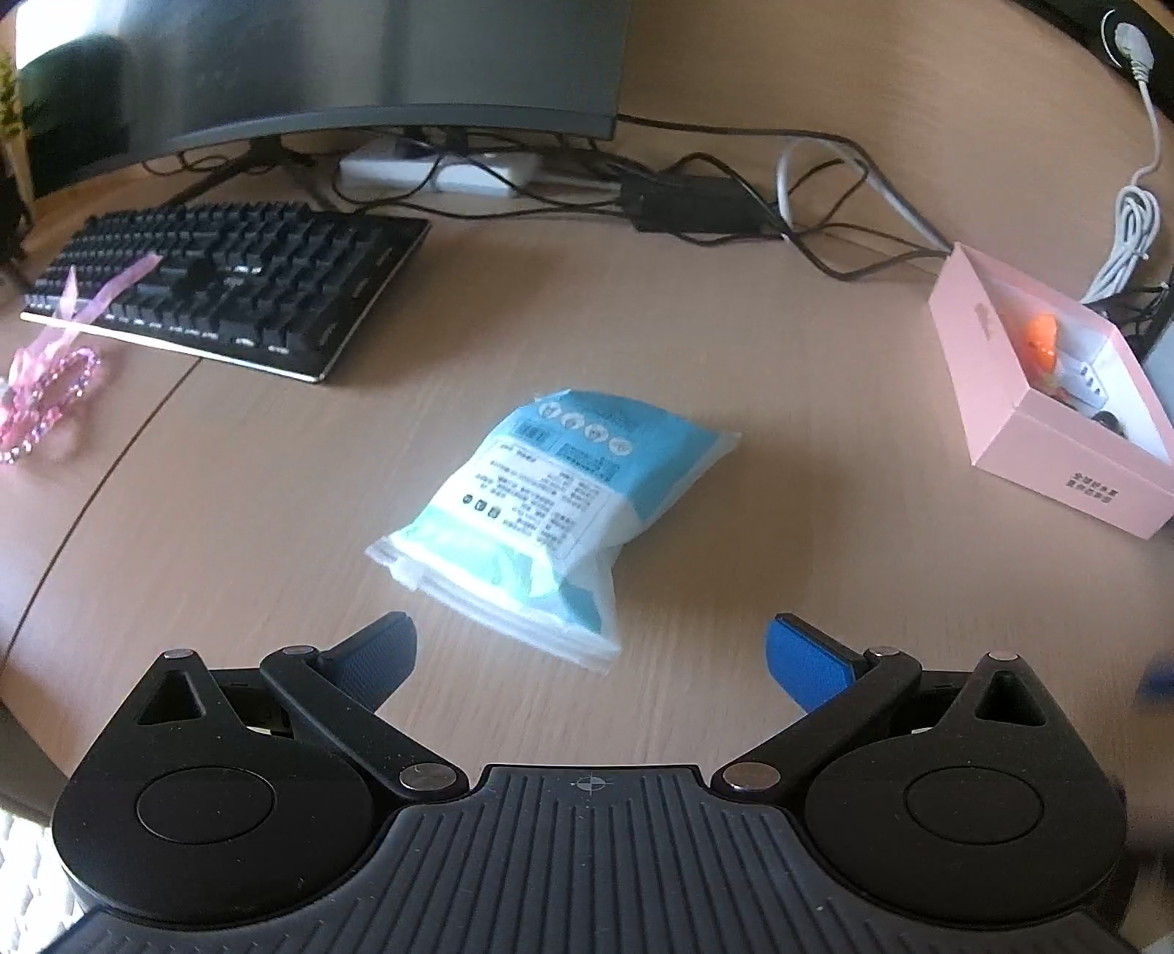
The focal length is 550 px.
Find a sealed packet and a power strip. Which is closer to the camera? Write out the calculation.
Sealed packet: at (543, 505), depth ~ 18.2 cm
Power strip: at (439, 172), depth ~ 40.4 cm
Compare the depths: 18.2 < 40.4
Answer: sealed packet
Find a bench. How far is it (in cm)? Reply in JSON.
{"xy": [734, 330], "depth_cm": 32.6}
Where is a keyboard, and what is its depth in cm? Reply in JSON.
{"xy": [219, 287], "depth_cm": 27.0}
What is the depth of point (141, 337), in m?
0.265
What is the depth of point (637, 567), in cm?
22.3
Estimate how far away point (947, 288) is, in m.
0.349
